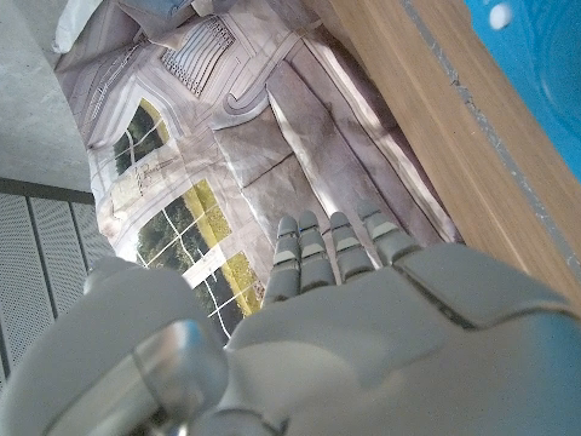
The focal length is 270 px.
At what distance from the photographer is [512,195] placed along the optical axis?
0.288 m

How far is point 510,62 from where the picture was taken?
5.43 inches

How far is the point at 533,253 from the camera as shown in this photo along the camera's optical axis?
0.300 metres

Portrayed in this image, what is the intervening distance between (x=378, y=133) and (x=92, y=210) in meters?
1.658

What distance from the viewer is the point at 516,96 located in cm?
22.2

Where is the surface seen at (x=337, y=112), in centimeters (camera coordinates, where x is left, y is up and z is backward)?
(-10.7, 22.5, -63.5)

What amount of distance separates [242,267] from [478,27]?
1.728ft

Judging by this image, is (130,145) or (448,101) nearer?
(448,101)

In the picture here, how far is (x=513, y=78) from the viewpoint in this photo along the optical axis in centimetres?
14.0

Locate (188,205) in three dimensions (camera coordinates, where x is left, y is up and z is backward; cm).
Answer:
(24.3, 2.7, -64.1)

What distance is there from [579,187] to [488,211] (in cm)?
16.2

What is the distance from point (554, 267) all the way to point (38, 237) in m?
1.764

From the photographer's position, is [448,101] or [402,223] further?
[402,223]

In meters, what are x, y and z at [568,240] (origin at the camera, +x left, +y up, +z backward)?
(-0.241, -0.018, -0.238)

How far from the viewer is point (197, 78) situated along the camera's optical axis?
71.1cm

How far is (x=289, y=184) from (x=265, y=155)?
0.288 ft

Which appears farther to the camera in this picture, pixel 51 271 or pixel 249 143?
pixel 51 271

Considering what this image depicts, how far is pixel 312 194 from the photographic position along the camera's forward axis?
63.0 centimetres

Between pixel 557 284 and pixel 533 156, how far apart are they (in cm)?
14.1

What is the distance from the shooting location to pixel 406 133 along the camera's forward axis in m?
0.537

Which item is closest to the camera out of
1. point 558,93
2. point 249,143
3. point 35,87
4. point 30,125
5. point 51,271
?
point 558,93

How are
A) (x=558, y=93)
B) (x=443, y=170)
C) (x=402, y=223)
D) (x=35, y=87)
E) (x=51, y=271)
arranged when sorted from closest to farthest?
1. (x=558, y=93)
2. (x=443, y=170)
3. (x=402, y=223)
4. (x=35, y=87)
5. (x=51, y=271)

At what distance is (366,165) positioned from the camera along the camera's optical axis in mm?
599
